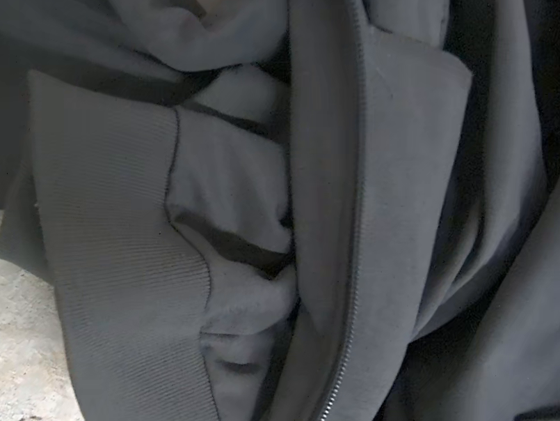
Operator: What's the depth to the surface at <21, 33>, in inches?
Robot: Its depth is about 7 in.
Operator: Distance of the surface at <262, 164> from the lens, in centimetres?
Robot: It's about 18 cm away.
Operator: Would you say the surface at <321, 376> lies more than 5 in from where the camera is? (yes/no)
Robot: Yes.
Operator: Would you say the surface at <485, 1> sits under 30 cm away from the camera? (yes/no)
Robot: Yes.
